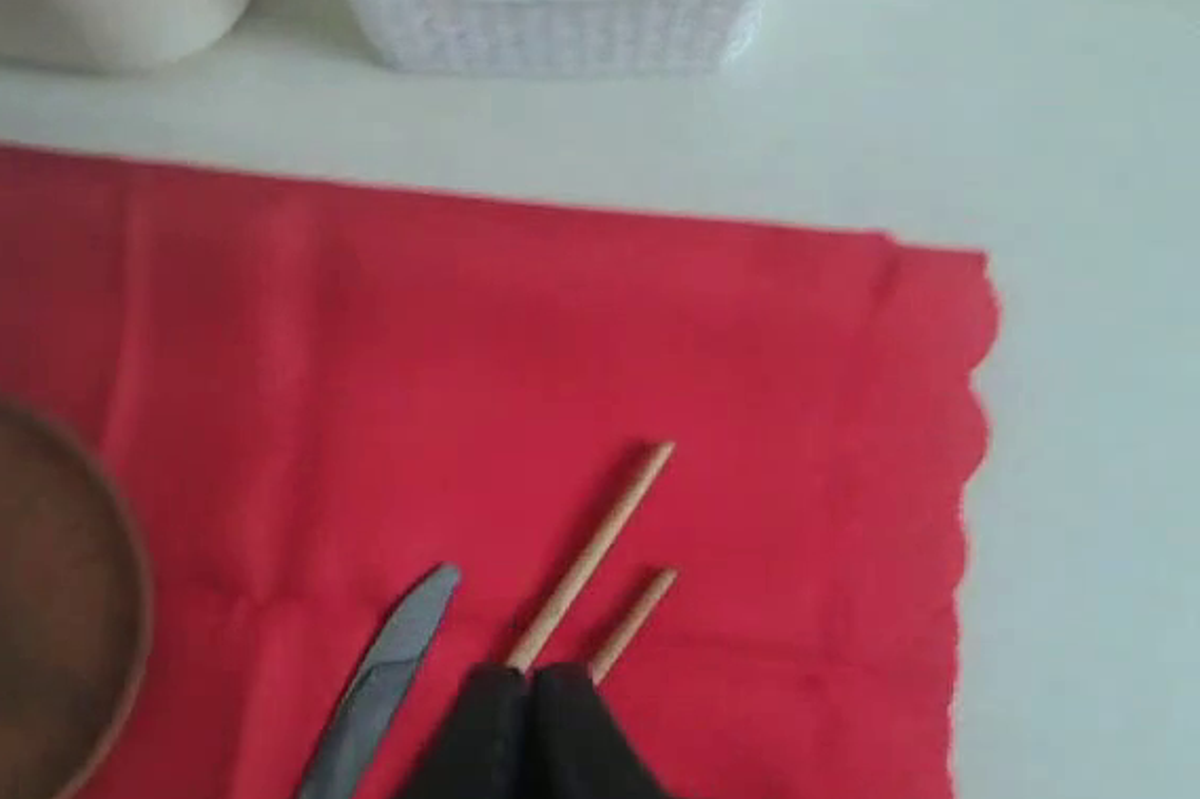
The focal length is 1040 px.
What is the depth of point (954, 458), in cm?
31.6
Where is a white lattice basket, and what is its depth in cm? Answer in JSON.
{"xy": [475, 30], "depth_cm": 32.4}
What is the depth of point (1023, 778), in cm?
29.9
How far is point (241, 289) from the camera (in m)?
0.336
